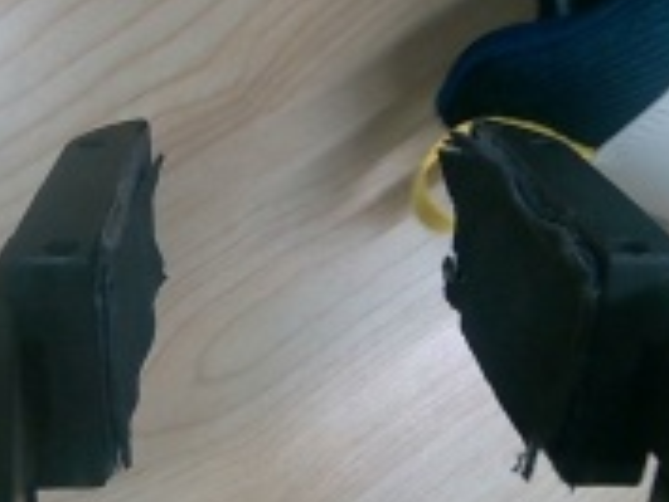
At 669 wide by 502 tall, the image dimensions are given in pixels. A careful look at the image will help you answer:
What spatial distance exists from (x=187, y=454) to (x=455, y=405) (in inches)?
2.67

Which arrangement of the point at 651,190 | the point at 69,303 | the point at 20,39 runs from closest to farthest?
1. the point at 69,303
2. the point at 651,190
3. the point at 20,39

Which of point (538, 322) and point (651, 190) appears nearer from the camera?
point (538, 322)

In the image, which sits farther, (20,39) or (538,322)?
(20,39)

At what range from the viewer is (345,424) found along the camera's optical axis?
0.678ft

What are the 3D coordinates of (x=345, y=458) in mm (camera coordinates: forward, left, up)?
(207, -2, -51)

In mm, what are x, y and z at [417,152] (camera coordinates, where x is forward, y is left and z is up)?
(211, -20, 25)

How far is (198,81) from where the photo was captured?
20.1cm

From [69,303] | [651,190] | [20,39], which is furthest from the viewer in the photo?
[20,39]

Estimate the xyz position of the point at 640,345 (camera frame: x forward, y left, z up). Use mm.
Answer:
(84, -29, -9)

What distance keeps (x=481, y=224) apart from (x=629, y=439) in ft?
0.105

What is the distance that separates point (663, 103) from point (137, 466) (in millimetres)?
140

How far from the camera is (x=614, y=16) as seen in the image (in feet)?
0.514

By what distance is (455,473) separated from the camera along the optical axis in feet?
0.695

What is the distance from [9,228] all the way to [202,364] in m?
0.057

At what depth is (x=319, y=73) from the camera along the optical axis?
20.6cm

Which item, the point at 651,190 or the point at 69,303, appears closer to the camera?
the point at 69,303

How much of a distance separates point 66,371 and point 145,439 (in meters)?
0.122

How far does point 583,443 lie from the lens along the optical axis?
8.8 centimetres

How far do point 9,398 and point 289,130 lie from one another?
147mm

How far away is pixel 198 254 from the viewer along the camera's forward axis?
0.200 m

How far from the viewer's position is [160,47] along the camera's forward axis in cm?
19.9

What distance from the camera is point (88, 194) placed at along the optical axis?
0.301 feet
